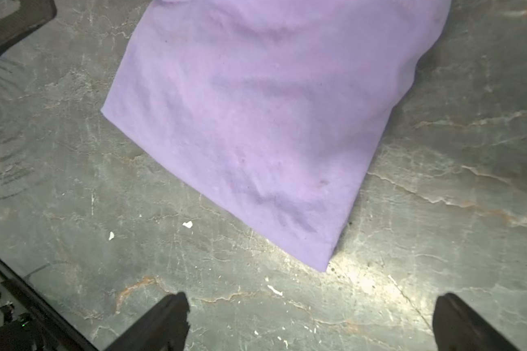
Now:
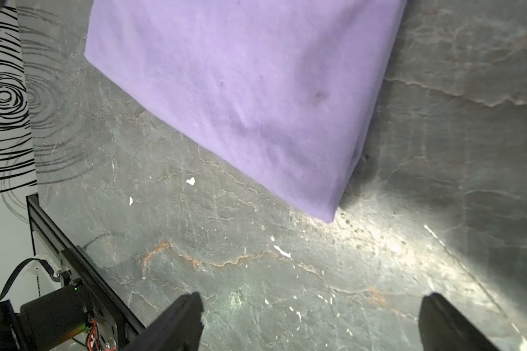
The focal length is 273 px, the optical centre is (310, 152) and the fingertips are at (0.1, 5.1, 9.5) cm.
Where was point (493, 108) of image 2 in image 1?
[434, 204]
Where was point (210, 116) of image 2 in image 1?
[230, 184]
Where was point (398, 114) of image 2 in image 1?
[374, 197]
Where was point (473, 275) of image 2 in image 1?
[418, 310]
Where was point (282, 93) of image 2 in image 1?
[295, 178]
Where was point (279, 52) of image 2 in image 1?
[297, 152]
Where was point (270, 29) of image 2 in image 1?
[293, 136]
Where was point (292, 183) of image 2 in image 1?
[296, 242]
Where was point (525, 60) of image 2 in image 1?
[451, 179]
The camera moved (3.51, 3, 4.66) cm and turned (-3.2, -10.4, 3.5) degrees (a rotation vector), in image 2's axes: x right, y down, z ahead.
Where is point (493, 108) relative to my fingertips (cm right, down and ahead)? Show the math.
Match in image 1: (434, 204)
Lens distortion: small, but non-square pixels can throw off triangulation
Depth by eye ≈ 10.1 cm
Right of the camera = (x − centre x) × depth / focal length = (493 − 310) × 10.1 / 273 = 6.8 cm
Down from the camera = (y − centre y) × depth / focal length = (108 − 152) × 10.1 / 273 = -1.6 cm
Offset = (right, down, depth) − fingertips = (6.8, -1.6, 10.1) − (0.1, 5.1, 9.5) = (6.7, -6.7, 0.6) cm
Would the fingertips close on that exact spot? no
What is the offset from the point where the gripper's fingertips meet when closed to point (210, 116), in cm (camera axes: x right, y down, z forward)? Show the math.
Match in image 1: (230, 184)
Lens distortion: small
With the camera's turn undone = (230, 184) rotated by (3.2, 10.4, -3.5) degrees = (283, 171)
Shift in x = 283 − 210 = 73 px
Pixels from centre = 283 − 310 = -27 px
Depth = (focal length × move right − pixels from centre × move ahead) / shift = (273 × 3.51 − (-27) × 4.66) / 73 = (958.23 − (-125.82)) / 73 = 1084.05 / 73 = 14.8 cm
Right of the camera ≈ -5.4 cm
Down from the camera ≈ -1.8 cm
Offset = (right, down, depth) − fingertips = (-5.4, -1.8, 14.8) − (0.1, 5.1, 9.5) = (-5.5, -6.9, 5.3) cm
Would the fingertips close on that exact spot? no
